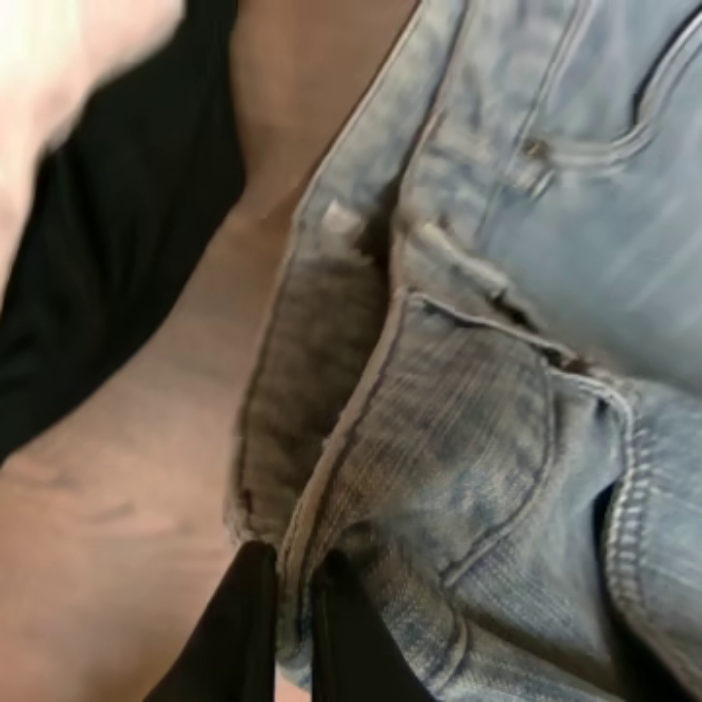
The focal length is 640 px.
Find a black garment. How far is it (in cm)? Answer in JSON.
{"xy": [114, 254], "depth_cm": 26.0}
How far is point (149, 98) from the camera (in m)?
0.244
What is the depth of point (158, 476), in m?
0.327
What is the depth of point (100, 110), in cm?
24.8
